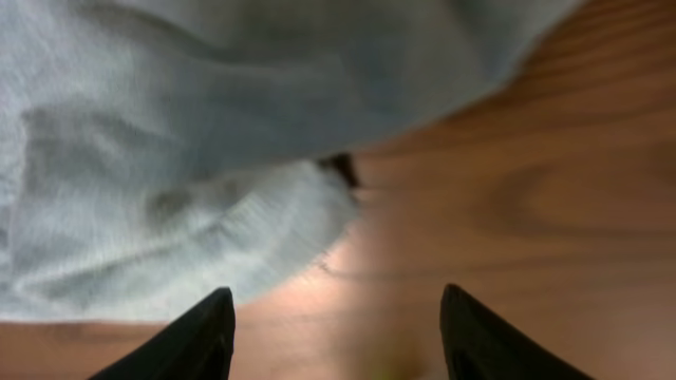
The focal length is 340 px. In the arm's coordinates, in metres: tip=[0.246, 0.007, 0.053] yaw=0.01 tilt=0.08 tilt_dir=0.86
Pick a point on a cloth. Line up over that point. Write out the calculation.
Cloth: at (180, 99)
Spot straight below the gripper: (327, 211)
Error right in the picture ≈ -0.059 m
Error up in the picture ≈ 0.051 m
Picture right, in the arm's axes = (cos(yaw), sin(yaw)) = (cos(0.01), sin(0.01)) = (1.000, 0.010)
Picture up, in the arm's axes = (-sin(yaw), cos(yaw)) = (-0.010, 1.000)
Move = error right * picture right + error up * picture up = -0.059 * (1.000, 0.010) + 0.051 * (-0.010, 1.000) = (-0.060, 0.050) m
Target = tip + move = (0.246, 0.007) + (-0.060, 0.050) = (0.186, 0.057) m
Length of the move = sqrt((-0.060)^2 + 0.050^2) = 0.078 m
Lined up already (within 0.02 m)? 0.078 >= 0.02, so no
